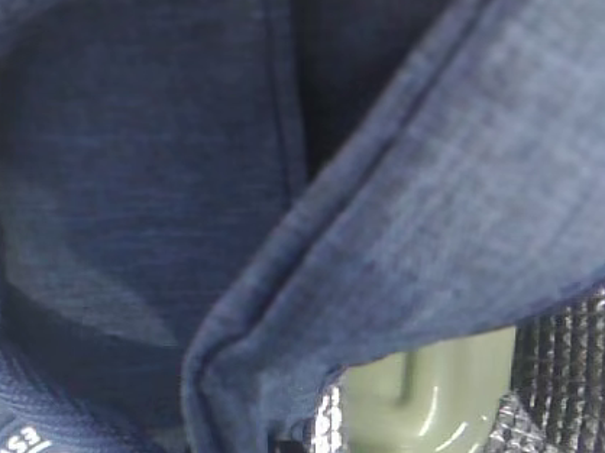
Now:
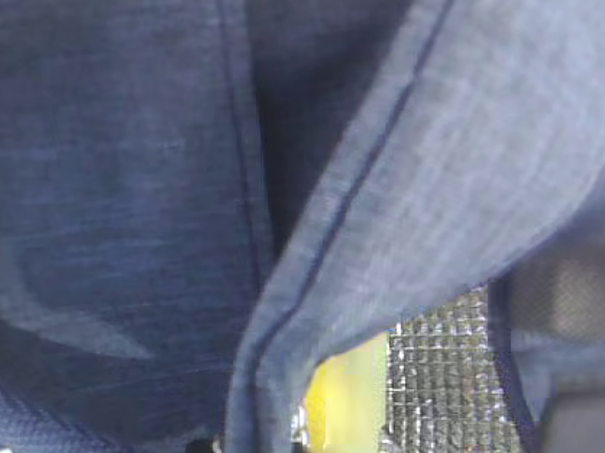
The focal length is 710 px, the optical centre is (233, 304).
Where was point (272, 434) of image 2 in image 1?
moved
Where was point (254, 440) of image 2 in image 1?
moved
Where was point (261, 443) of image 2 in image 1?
moved
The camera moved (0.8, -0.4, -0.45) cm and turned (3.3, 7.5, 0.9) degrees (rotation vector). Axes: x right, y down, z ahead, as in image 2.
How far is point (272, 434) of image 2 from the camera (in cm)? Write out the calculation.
Match in image 1: it moved, so can't triangulate
Estimated depth ≈ 9.5 cm
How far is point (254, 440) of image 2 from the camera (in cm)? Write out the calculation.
Match in image 1: it moved, so can't triangulate
Estimated depth ≈ 9.4 cm
